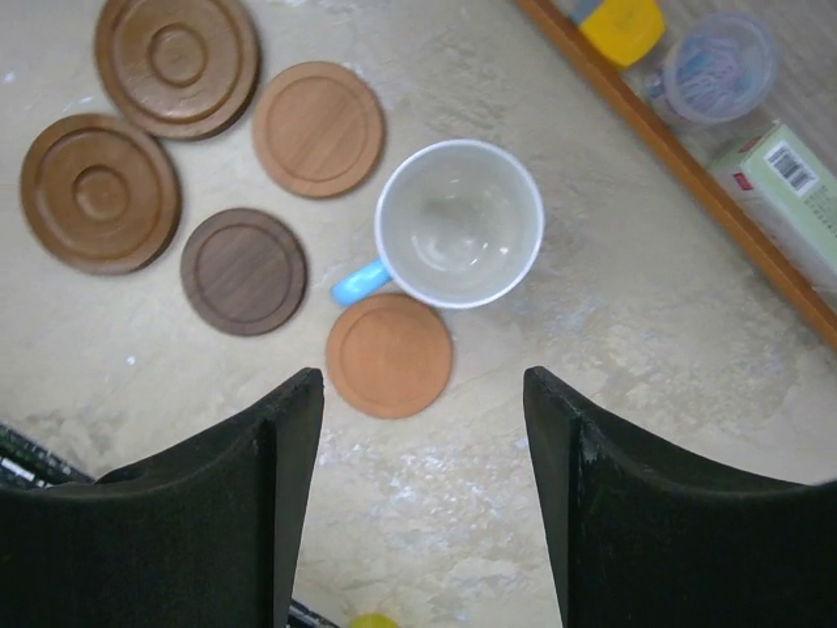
(1) To look directly at the dark coaster at (242, 264), should a person sharing the camera's viewpoint turn right or left?
Solution: left
(2) Taking x to grow rightward, would the offset dx = x_object - x_centre for the dark coaster at (242, 264) be positive or negative?
Solution: negative
